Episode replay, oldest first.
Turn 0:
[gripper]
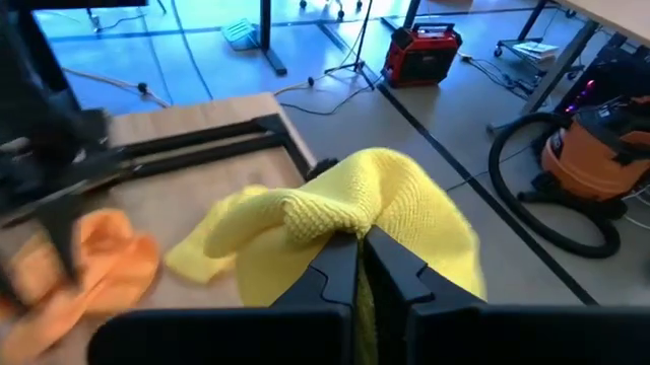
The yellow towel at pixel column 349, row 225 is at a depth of 0.10 m.
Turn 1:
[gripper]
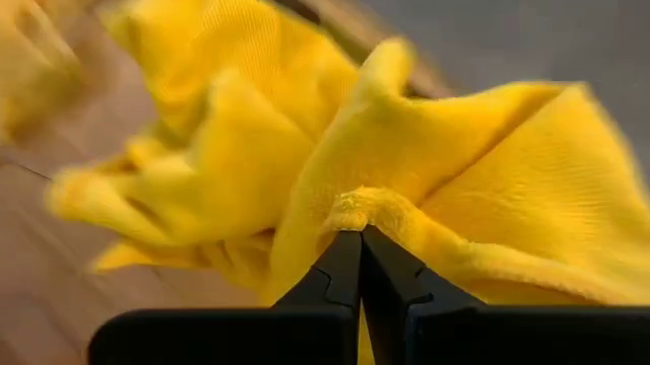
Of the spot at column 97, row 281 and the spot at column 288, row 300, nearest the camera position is the spot at column 288, row 300.
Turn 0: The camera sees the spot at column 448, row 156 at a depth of 2.06 m.
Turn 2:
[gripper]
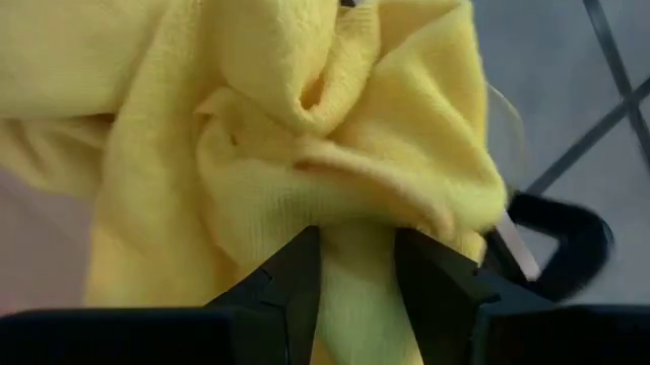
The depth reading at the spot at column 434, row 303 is 0.08 m.
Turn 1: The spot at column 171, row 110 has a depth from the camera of 0.17 m.
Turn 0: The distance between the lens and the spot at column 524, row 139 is 2.29 m.
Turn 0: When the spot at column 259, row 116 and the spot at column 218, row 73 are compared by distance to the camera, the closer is the spot at column 259, row 116.
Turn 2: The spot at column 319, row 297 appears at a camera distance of 0.09 m.
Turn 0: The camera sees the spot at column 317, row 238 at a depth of 0.10 m.
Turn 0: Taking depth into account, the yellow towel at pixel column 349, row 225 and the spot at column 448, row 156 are 2.11 m apart.
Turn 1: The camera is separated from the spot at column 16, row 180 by 0.25 m.
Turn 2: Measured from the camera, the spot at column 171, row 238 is 0.11 m away.
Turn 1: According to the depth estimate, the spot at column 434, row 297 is 0.06 m from the camera.
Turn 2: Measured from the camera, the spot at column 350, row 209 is 0.10 m away.
